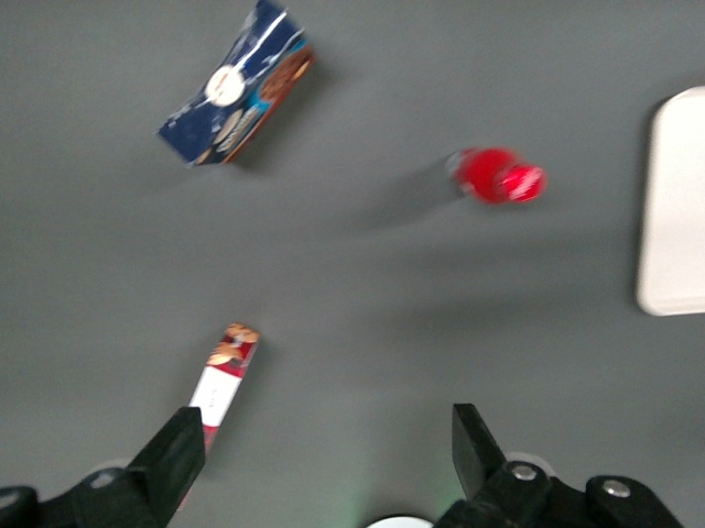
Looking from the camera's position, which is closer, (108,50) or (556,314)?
(108,50)

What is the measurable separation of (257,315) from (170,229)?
14.8cm

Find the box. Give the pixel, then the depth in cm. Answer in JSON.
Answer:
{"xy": [226, 378], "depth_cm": 49.6}

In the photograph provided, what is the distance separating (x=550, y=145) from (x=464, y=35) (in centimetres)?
15.5

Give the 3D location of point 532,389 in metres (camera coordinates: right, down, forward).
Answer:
(0.244, 0.166, 0.585)

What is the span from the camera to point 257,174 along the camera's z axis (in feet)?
1.616

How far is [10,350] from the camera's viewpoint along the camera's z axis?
55.6cm

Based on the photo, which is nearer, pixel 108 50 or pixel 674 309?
pixel 108 50

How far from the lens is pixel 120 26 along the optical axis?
439 mm

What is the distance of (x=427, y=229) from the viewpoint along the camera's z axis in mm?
514

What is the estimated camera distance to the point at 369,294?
1.768 feet

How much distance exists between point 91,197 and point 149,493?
0.474 metres

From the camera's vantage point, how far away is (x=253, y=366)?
57.7 centimetres

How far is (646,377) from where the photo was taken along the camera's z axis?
57.3 cm

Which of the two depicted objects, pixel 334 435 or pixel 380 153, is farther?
pixel 334 435

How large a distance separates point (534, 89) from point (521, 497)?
0.475 metres

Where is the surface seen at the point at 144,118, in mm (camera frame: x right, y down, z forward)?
(-231, -166, 466)

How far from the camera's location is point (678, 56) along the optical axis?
0.453 metres
